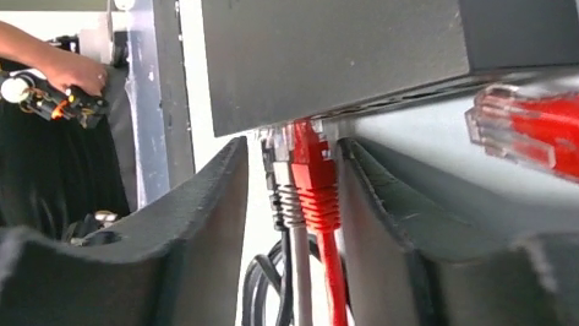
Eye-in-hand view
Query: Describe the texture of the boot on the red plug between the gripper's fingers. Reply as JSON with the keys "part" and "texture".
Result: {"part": "red plug boot", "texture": "ribbed"}
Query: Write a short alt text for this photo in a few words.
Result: Gripper at cables plugged into a dark box
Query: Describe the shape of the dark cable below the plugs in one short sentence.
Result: The dark cable curves around in a loop.
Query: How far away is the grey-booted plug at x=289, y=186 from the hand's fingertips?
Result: Around 0.016 m.
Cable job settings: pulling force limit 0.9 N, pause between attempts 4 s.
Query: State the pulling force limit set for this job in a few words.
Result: 0.9 N
